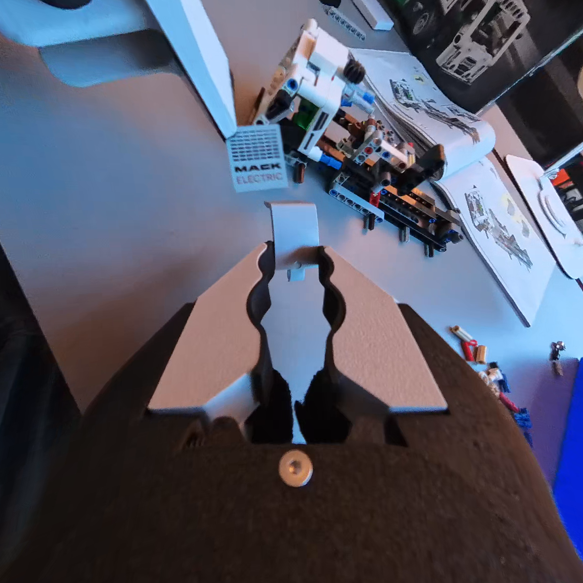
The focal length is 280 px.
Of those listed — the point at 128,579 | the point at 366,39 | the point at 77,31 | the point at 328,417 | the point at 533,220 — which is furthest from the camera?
the point at 533,220

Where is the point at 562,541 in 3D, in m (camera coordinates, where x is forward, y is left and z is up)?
(0.045, -0.044, -0.040)

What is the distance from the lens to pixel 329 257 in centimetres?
11.9

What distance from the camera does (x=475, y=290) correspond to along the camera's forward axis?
10.77 inches

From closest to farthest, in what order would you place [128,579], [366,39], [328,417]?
[128,579] → [328,417] → [366,39]

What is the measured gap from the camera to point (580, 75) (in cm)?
33.4

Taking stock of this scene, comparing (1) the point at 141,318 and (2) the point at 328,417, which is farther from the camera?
(2) the point at 328,417

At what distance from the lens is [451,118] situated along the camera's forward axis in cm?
34.0

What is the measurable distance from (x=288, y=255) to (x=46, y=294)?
4.12 inches

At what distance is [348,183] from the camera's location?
8.88 inches

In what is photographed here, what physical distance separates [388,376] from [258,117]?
0.541 feet

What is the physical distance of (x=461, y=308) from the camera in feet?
0.831

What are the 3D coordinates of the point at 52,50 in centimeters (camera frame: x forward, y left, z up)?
(10.4, 9.1, 9.2)

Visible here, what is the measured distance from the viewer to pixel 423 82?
376 mm

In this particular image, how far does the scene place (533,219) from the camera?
1.348 feet

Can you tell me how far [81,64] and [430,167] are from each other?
0.189 metres

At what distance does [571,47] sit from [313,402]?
4.898ft

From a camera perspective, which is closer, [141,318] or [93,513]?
[93,513]

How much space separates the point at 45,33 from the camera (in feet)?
0.276

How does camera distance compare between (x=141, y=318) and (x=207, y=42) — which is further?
(x=141, y=318)

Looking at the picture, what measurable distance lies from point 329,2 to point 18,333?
0.449 meters

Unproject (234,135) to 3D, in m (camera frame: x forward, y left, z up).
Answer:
(0.106, 0.022, 0.061)
